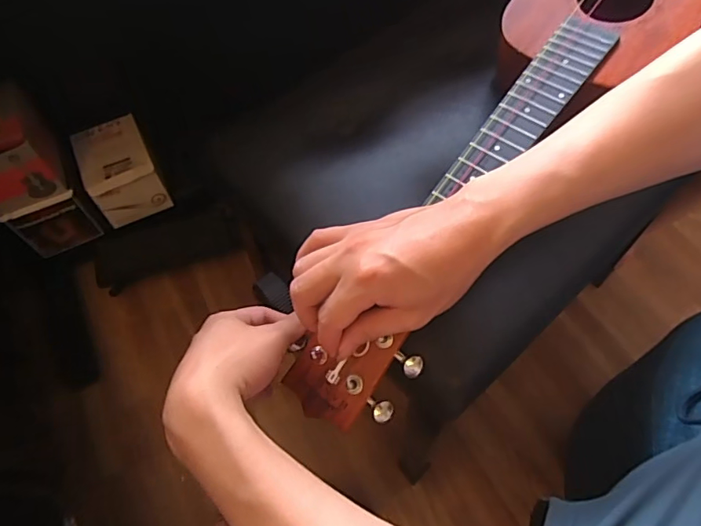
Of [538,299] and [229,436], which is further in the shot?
[538,299]

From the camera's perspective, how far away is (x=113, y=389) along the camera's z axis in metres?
0.91

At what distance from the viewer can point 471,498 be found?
77.6 cm

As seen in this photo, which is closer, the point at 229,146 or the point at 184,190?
the point at 229,146

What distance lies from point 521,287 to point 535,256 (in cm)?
2.6

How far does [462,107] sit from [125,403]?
0.78 meters

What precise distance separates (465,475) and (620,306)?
43.7 cm

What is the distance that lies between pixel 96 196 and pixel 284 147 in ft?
1.83

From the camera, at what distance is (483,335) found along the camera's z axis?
0.37 m

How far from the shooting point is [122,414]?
2.897ft

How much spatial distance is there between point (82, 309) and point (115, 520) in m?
0.40

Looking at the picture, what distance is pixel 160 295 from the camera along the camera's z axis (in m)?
1.02

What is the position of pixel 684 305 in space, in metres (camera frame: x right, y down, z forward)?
(0.657, 0.084, 0.975)

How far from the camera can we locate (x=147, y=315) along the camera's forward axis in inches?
39.68

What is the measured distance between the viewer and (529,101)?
39.1 cm

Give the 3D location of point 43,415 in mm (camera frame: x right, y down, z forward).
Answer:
(-442, 220, 715)

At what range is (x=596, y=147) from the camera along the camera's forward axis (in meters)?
0.30

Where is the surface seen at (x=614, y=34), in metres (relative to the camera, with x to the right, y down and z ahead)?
(0.215, -0.186, 0.404)

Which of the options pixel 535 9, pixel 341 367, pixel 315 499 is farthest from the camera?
pixel 535 9

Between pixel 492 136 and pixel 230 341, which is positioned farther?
pixel 492 136

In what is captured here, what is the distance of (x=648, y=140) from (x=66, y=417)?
0.92 metres

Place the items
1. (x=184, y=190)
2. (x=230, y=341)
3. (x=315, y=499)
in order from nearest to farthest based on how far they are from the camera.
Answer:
(x=315, y=499) < (x=230, y=341) < (x=184, y=190)

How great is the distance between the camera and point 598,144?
0.971 ft
